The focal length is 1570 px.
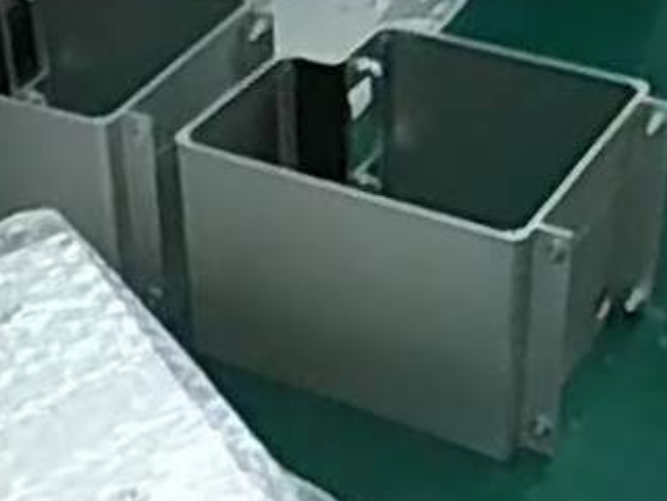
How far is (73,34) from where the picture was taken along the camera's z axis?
768 millimetres

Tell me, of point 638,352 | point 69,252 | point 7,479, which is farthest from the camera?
point 638,352

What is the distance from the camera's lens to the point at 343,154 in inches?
26.84

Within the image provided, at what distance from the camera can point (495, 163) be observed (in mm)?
696

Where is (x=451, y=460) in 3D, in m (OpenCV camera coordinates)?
(0.046, 0.082, 0.615)

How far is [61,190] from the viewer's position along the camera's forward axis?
652mm

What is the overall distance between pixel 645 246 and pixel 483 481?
0.429ft

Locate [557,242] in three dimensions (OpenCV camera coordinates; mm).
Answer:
(78, -3, 556)

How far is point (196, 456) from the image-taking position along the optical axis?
18.45 inches

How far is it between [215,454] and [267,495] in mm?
22

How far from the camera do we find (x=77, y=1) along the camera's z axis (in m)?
0.76

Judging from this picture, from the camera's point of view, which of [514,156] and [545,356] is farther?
[514,156]

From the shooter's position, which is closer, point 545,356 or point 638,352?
point 545,356

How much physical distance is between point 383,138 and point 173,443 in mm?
273

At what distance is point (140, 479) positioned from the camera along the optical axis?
0.46 metres

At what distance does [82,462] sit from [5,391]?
4.1 cm

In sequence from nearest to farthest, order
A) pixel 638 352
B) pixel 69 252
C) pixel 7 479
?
pixel 7 479 → pixel 69 252 → pixel 638 352

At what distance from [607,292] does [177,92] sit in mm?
207

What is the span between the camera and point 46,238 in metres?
0.54

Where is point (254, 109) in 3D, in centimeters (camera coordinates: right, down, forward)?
(-3.4, -6.1, 67.5)

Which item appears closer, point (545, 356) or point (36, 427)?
point (36, 427)

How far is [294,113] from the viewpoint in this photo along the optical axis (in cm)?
67.5

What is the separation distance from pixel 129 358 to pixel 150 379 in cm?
1.1
